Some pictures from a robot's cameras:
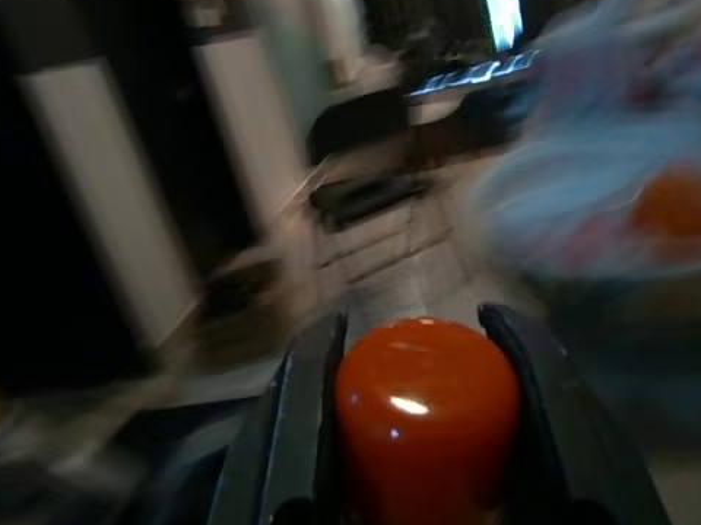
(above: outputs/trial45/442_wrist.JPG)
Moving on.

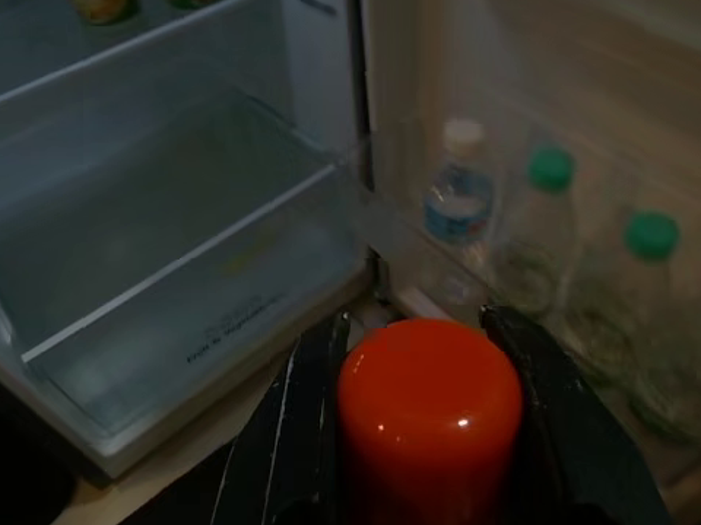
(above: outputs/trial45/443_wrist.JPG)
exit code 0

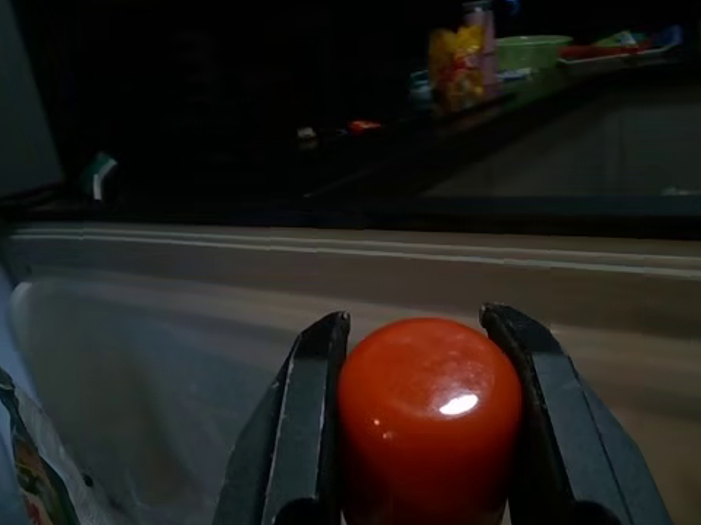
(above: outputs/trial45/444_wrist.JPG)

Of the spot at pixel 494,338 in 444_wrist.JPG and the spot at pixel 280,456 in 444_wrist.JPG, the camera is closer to the spot at pixel 280,456 in 444_wrist.JPG.
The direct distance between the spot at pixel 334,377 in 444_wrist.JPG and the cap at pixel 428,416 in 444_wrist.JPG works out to 1.6 cm.
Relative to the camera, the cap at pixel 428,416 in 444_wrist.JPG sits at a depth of 7.3 cm.
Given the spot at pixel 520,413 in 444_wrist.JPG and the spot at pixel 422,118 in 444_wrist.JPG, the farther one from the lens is the spot at pixel 422,118 in 444_wrist.JPG.
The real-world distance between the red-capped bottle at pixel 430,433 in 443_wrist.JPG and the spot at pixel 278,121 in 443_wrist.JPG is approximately 72.5 cm.
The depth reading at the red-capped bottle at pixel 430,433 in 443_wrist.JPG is 7.1 cm.
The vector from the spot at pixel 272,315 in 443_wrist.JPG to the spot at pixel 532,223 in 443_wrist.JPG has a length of 41.7 cm.
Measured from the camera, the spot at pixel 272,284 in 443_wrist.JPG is 74.5 cm away.
